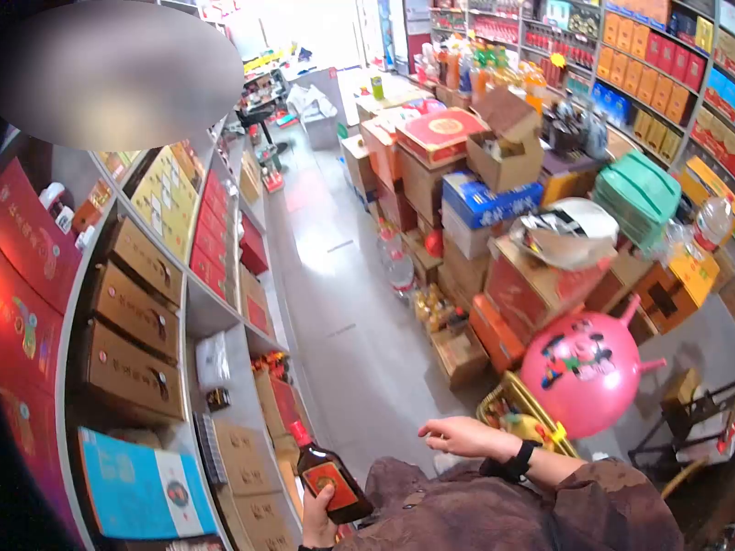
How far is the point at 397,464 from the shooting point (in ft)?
2.384

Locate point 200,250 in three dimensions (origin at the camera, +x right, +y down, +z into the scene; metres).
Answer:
(-0.669, -0.098, 0.979)

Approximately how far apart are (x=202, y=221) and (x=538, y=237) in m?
1.245

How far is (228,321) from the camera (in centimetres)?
102.4

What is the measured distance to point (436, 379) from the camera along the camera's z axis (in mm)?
1411

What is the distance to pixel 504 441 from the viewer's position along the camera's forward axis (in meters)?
0.327

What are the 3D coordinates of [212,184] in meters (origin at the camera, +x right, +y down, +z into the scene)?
(-0.852, -0.480, 1.307)

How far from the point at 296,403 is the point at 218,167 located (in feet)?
4.621

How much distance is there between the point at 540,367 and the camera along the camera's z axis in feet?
2.136

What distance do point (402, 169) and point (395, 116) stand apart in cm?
27.0

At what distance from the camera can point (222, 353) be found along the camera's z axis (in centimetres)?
96.4

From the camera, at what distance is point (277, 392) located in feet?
3.698

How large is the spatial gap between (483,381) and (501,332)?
412 millimetres

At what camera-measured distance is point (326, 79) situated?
2476 mm

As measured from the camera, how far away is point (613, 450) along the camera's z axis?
91.1 centimetres

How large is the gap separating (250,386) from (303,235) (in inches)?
62.61

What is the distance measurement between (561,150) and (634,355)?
77.6 centimetres

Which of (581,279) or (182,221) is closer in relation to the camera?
(581,279)

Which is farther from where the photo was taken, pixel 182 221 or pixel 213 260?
pixel 213 260

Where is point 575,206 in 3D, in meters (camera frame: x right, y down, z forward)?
(0.601, -0.208, 0.645)
